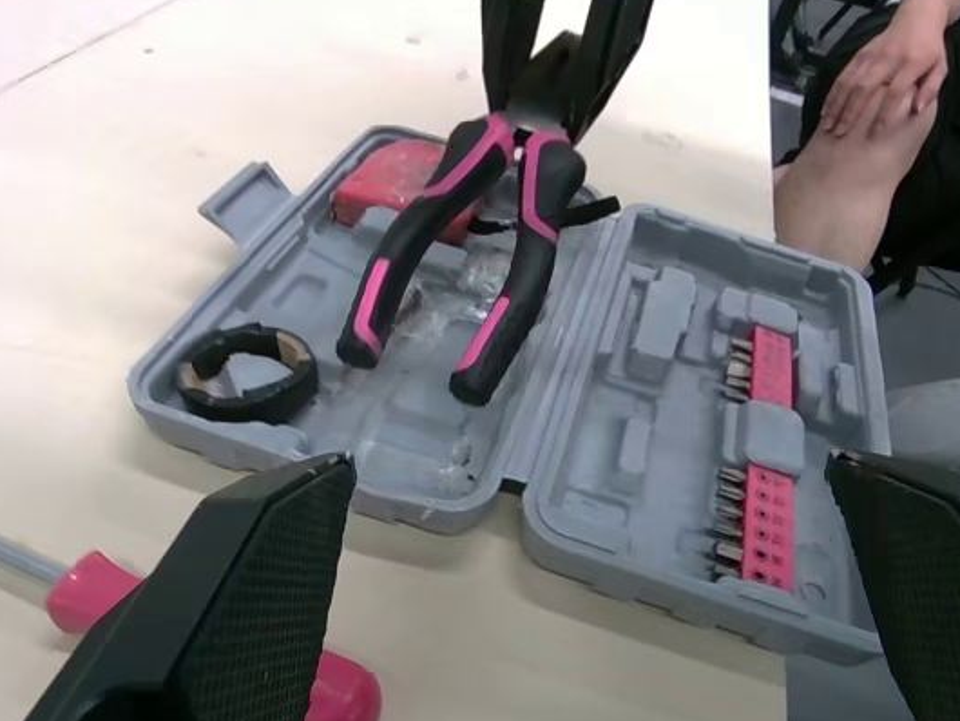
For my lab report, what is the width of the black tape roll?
I'd estimate 1.7 in.
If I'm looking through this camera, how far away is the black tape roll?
Close to 8.8 in.
